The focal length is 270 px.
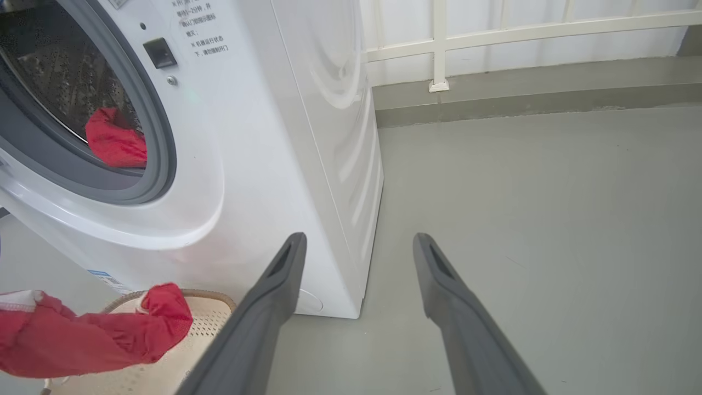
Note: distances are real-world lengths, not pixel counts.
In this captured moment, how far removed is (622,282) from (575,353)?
0.522 ft

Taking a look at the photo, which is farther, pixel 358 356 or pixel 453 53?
pixel 453 53

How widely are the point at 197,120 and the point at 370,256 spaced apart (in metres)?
0.405

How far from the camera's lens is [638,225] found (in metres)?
0.486

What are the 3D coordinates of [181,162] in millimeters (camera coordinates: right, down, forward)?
(-194, -40, 306)

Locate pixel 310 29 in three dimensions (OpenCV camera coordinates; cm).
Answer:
(-4.2, -17.6, 27.8)

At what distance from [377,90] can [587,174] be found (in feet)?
2.367

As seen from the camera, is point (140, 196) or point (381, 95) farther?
point (381, 95)

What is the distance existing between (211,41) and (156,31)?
6.3 centimetres

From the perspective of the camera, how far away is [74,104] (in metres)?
0.419

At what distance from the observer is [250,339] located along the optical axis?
0.189 ft

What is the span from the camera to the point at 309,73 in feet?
0.901

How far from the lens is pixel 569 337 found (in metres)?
0.382

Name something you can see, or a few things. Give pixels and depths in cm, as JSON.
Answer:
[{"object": "low kerb", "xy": [493, 88], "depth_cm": 89.5}]

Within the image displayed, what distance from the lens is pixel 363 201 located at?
0.502 metres

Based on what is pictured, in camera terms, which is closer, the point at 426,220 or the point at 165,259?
the point at 165,259

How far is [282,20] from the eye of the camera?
0.225 meters

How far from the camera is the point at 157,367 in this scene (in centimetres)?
49.1
